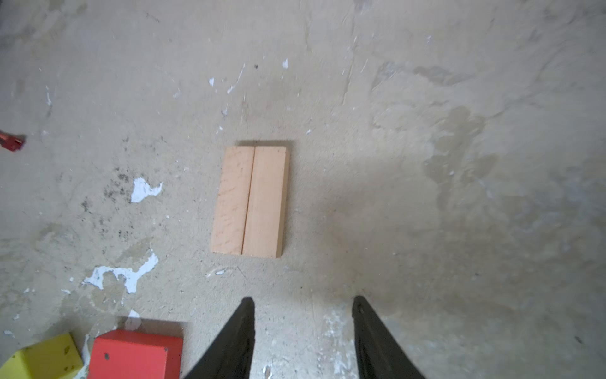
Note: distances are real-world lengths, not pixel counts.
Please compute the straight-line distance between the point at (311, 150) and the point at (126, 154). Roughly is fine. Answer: 17 centimetres
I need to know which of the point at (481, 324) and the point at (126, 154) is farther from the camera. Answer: the point at (126, 154)
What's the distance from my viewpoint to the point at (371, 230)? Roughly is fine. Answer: 15 centimetres
